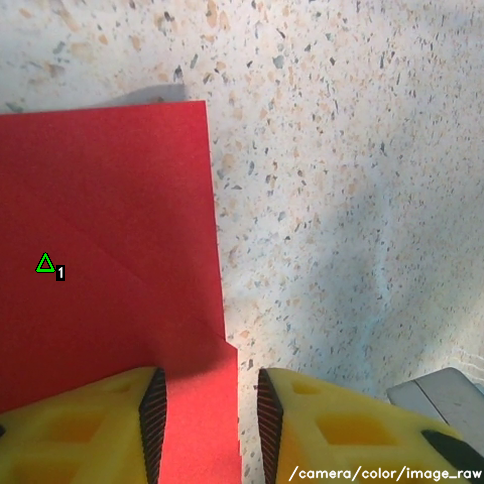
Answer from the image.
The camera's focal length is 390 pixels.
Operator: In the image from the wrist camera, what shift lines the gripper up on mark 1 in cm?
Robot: left 3.0; up 3.7
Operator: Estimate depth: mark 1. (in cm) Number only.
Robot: 7.1
